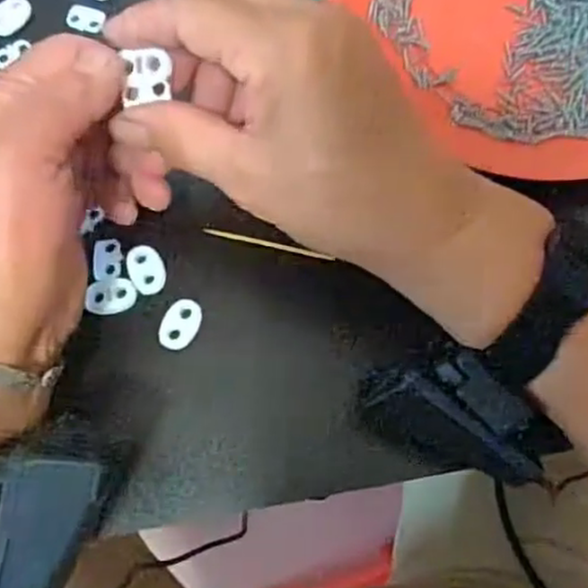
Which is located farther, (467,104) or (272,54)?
(467,104)

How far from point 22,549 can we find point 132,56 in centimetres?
17.3

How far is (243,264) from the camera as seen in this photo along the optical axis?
331 millimetres

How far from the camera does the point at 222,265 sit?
33.4 centimetres

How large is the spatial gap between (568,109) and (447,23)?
75 mm

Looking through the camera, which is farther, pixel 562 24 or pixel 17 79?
pixel 562 24

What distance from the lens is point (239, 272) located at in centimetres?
33.3

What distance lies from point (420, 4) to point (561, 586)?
36.5cm

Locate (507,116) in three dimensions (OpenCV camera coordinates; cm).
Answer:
(10.3, -8.5, 33.5)

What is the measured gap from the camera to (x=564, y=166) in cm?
31.3

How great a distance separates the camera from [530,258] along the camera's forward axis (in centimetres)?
24.6

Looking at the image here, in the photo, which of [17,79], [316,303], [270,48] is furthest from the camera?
[316,303]

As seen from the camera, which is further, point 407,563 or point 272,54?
point 407,563

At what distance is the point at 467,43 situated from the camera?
0.349 meters

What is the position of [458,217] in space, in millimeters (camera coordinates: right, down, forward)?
(57, -27, 246)

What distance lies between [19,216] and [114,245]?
0.096m

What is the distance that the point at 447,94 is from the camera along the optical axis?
343mm

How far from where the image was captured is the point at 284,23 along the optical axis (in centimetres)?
22.1

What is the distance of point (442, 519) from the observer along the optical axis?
20.80 inches

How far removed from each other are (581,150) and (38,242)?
9.19 inches

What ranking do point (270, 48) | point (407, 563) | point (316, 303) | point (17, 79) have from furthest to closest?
point (407, 563)
point (316, 303)
point (17, 79)
point (270, 48)

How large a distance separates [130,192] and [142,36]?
72 mm

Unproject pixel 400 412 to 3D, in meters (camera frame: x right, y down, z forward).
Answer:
(0.045, 0.050, 0.302)
